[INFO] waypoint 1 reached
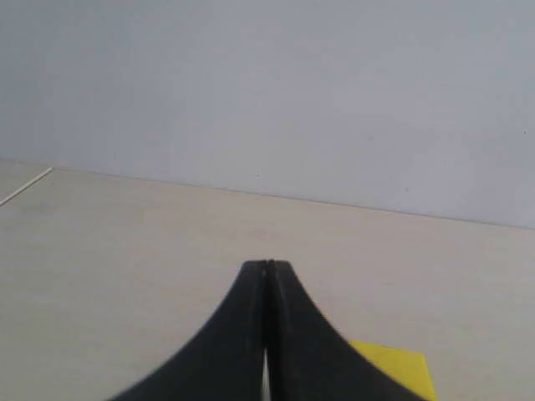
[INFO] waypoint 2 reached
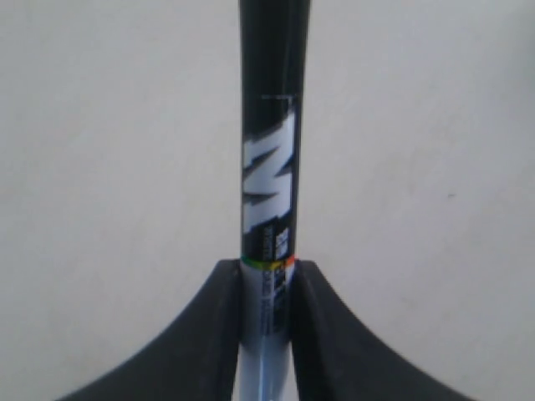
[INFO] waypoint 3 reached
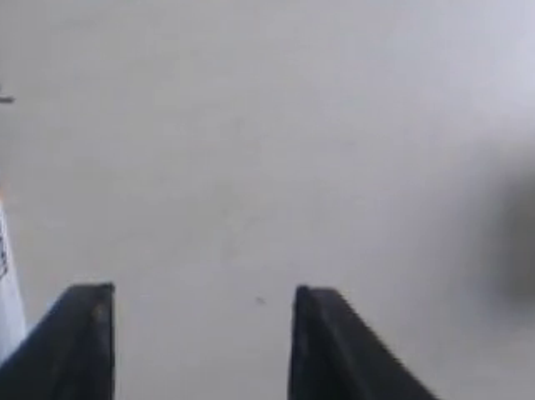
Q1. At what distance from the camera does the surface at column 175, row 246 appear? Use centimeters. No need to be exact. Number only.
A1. 25

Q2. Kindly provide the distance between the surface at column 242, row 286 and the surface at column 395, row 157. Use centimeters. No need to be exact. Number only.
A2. 7

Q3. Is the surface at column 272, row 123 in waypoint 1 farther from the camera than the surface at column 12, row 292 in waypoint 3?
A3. yes

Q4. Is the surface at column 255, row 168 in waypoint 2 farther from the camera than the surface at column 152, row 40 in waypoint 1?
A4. no

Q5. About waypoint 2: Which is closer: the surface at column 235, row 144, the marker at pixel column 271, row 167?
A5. marker at pixel column 271, row 167

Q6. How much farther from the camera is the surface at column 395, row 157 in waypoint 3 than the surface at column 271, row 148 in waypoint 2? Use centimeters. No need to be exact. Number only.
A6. 20

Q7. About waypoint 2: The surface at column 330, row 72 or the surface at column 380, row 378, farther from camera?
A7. surface at column 330, row 72

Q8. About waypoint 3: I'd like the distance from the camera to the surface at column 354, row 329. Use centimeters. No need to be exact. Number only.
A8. 10

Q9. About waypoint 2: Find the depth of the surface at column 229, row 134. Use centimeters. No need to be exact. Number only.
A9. 22

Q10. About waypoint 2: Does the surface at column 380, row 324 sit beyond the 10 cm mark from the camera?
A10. yes

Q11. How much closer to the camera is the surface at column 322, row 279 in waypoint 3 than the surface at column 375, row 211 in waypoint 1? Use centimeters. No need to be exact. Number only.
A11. 43

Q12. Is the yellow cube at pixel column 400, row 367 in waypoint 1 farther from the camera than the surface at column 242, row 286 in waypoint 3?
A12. yes

